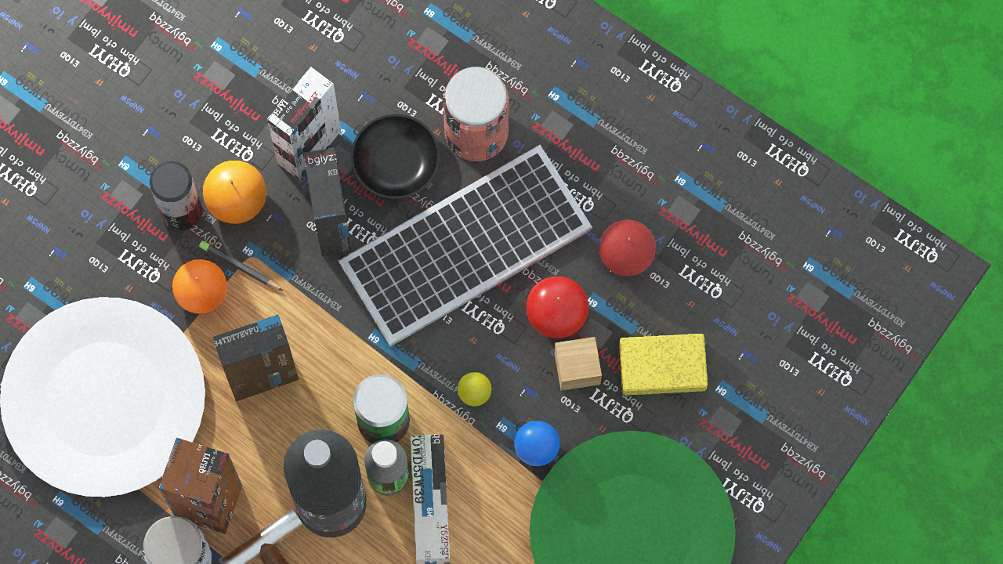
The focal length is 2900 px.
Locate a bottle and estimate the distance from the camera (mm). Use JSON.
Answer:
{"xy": [386, 467], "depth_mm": 3511}

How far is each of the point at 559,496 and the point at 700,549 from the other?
0.187m

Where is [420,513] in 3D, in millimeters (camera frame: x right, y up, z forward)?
(-100, -286, 3584)

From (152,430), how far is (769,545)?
78.7cm

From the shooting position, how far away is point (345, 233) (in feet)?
11.909

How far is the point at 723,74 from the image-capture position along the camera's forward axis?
4634 mm

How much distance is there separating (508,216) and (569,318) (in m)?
0.173

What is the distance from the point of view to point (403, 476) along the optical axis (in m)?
3.564

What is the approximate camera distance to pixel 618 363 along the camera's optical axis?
3675mm

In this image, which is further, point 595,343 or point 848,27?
point 848,27

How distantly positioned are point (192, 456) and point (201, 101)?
21.60 inches

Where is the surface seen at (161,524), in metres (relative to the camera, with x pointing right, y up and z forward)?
(-0.413, -0.294, 3.510)

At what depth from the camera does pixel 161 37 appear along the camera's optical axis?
12.422 feet

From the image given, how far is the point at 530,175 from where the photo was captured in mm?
3721

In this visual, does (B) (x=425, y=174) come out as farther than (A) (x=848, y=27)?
No

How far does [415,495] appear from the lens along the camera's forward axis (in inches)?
141.33

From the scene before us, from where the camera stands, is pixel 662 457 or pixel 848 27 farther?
pixel 848 27

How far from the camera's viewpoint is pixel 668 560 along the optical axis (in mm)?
3605
